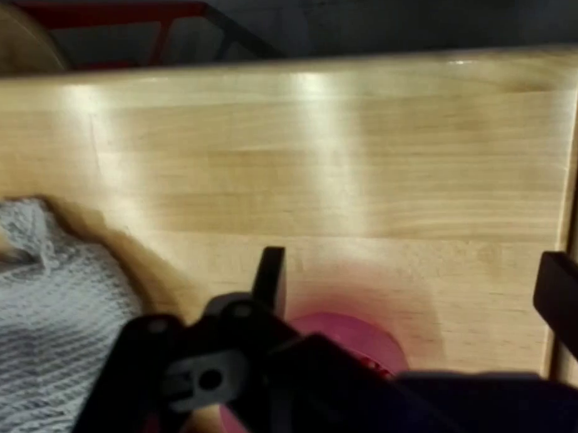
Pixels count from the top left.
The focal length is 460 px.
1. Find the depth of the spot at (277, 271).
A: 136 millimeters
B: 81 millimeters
A
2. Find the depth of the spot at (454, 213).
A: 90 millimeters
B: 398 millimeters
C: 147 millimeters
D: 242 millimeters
D
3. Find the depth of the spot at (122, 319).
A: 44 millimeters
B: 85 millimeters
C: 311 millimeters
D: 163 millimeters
C
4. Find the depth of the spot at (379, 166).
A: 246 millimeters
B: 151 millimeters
A
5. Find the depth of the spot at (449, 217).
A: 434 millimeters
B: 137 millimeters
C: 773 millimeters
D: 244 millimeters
D
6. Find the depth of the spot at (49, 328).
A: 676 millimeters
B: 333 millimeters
B
